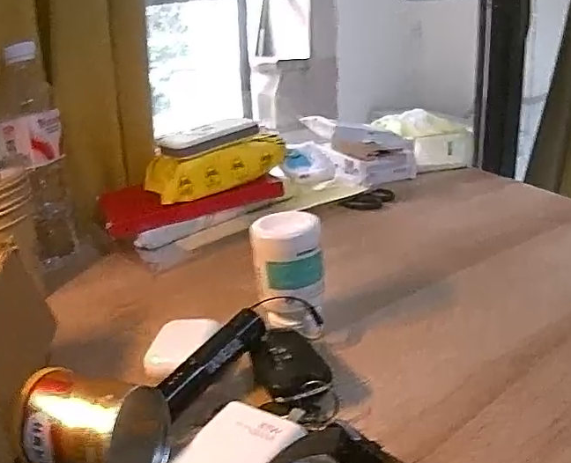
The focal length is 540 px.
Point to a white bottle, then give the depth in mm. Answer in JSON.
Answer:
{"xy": [288, 265], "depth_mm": 322}

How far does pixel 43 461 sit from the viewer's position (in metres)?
0.223

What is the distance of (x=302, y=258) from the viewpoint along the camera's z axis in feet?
1.057

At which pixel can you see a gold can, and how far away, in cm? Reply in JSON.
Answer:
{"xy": [88, 432], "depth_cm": 21.6}

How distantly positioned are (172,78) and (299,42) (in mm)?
577

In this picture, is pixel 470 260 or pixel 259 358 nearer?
pixel 259 358

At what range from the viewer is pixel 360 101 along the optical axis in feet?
8.519

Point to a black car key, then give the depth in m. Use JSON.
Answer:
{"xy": [291, 362], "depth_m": 0.293}

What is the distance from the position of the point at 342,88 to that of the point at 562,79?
155.9cm

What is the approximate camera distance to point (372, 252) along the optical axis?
0.462 m

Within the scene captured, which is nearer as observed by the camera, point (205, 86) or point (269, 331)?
point (269, 331)

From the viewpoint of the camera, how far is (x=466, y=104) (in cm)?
248.0

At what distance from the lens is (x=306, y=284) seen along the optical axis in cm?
32.9

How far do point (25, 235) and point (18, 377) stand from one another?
20.6cm

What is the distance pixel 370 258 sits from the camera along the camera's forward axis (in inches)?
17.86

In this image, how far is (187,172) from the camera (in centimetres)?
51.6

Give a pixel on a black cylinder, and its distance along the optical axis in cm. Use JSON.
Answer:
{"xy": [216, 353], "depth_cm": 29.7}

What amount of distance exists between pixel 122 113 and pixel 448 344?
428 mm

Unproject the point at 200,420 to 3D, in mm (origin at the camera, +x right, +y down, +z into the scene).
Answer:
(-48, 101, 283)

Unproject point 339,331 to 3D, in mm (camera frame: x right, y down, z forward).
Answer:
(36, 66, 354)
